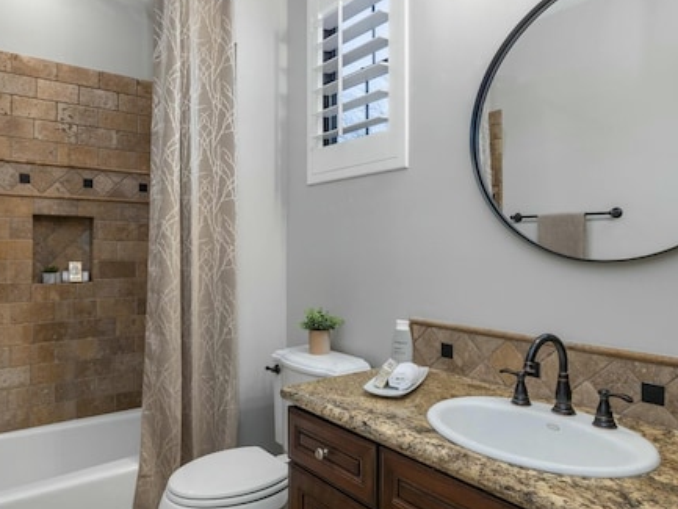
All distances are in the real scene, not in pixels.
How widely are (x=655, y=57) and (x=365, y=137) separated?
0.96 metres

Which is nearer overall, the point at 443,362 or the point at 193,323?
the point at 443,362

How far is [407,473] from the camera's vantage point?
104cm

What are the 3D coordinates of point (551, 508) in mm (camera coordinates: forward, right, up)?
(796, 344, -413)

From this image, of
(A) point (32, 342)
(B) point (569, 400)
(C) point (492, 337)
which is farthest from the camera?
(A) point (32, 342)

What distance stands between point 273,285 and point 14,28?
1.91 meters

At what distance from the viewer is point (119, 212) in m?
2.69

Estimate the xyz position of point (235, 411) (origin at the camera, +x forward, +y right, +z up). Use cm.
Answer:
(213, -48, -72)

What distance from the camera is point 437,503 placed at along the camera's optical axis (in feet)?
3.22

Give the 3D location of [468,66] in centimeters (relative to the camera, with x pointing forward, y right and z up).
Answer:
(159, 42, 61)

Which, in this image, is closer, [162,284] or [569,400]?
[569,400]

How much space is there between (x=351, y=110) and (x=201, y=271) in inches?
37.2

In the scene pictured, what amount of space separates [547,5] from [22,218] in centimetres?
250

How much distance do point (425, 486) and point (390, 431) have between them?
0.13 m

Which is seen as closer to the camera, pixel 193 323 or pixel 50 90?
pixel 193 323

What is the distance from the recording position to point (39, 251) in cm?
249

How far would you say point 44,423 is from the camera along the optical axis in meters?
2.45

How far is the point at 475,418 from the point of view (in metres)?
1.26

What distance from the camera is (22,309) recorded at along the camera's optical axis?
2394mm

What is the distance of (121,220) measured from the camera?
2.70 meters

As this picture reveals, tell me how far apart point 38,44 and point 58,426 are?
6.74 feet

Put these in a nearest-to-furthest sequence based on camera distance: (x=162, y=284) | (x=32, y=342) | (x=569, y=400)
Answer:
(x=569, y=400) → (x=162, y=284) → (x=32, y=342)

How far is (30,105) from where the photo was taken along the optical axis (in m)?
2.39
